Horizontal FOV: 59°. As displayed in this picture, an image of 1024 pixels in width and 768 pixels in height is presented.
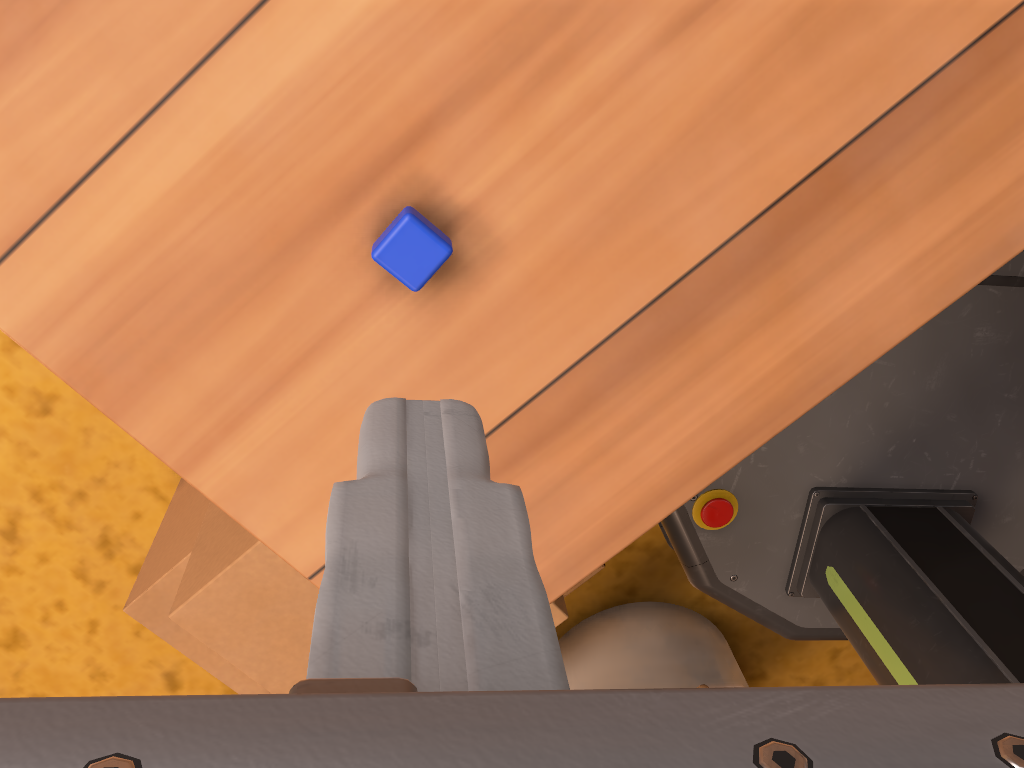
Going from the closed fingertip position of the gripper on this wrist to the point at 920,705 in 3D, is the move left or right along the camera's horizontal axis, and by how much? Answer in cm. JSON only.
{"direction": "right", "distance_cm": 5.2}

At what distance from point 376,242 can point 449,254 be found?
22mm

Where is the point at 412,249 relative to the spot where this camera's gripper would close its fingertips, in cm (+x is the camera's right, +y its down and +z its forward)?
(-1.2, -5.0, 10.0)

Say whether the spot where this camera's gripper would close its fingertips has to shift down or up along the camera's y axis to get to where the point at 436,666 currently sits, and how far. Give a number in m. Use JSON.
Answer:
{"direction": "down", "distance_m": 0.019}

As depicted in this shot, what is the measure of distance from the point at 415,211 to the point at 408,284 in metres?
0.021

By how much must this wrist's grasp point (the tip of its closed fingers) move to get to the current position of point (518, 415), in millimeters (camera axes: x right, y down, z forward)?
(19, -1, 139)

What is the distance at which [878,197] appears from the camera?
0.284 meters

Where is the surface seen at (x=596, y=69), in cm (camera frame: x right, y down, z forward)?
(2.4, -9.0, 25.9)

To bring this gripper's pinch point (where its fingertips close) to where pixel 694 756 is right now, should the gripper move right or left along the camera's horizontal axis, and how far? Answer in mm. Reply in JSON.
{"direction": "right", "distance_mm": 31}

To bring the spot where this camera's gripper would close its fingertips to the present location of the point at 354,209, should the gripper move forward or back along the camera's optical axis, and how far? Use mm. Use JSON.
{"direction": "forward", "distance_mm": 105}

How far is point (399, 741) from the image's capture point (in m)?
0.070

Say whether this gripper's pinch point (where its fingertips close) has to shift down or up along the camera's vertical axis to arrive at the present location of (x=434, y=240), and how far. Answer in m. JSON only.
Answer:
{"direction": "up", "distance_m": 0.053}

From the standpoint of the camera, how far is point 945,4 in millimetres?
262

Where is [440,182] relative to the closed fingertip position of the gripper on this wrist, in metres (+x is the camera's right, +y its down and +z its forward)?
(-0.005, -0.071, 0.105)

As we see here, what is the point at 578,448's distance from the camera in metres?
0.309

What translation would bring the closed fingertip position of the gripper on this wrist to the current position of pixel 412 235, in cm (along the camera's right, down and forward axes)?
(-1.2, -5.4, 9.8)

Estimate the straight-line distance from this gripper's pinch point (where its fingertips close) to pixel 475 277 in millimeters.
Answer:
126

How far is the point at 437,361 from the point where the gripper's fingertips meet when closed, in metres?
0.129

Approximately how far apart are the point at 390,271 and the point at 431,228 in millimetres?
17

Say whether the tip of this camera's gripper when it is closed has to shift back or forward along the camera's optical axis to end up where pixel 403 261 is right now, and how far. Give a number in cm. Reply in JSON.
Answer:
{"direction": "forward", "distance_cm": 10.1}
